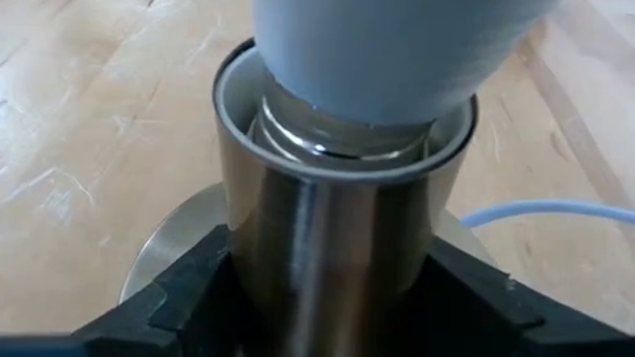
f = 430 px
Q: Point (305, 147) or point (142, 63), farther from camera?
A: point (142, 63)
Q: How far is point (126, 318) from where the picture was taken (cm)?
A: 5.9 centimeters
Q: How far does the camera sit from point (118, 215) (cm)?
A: 13.9 centimeters
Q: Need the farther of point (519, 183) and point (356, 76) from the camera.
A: point (519, 183)
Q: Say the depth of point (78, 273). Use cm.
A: 12.3 centimeters
